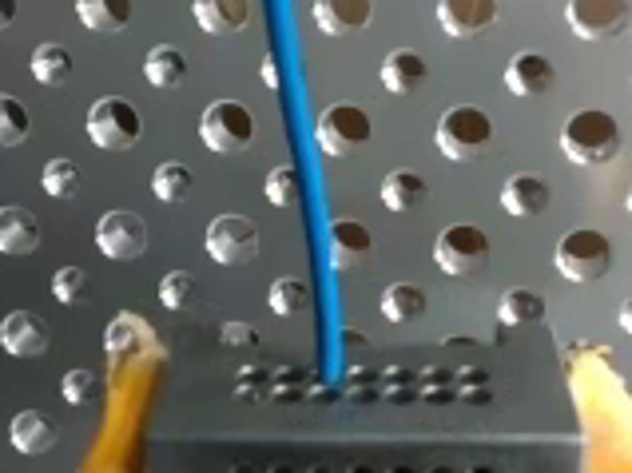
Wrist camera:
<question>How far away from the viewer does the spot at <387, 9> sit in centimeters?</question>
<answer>18.9</answer>
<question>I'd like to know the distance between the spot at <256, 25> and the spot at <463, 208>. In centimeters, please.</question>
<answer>4.5</answer>
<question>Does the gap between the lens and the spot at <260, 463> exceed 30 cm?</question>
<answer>No.</answer>
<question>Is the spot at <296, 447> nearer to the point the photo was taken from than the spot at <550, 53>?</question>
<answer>Yes.</answer>
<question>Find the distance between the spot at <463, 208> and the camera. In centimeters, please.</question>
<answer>19.7</answer>
